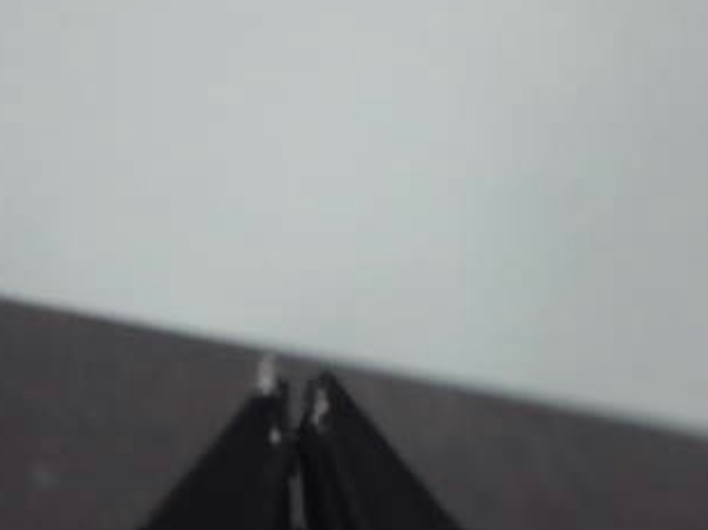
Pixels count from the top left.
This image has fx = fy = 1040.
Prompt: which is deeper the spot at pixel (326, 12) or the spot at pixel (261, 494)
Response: spot at pixel (326, 12)

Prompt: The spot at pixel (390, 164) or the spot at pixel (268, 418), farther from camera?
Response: spot at pixel (390, 164)

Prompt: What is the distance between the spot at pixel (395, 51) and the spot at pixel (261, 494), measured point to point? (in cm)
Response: 67.1

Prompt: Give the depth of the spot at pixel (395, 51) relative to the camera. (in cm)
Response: 74.3

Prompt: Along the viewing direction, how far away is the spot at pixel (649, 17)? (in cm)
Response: 78.2

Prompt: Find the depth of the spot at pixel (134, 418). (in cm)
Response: 68.0

